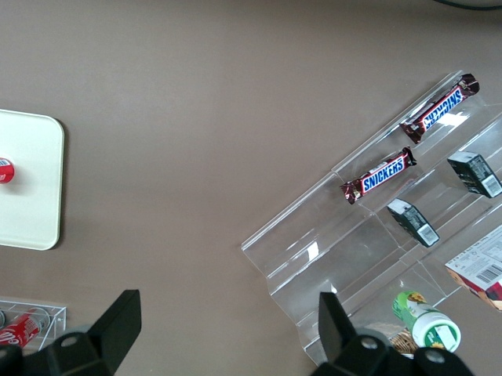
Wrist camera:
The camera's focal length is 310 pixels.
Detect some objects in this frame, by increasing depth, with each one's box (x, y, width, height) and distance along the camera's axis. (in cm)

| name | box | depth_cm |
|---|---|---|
| small black box | [387, 199, 52, 49] | 46.1 |
| brown candy bar | [340, 147, 77, 57] | 52.6 |
| clear plastic display rack | [242, 71, 260, 293] | 59.8 |

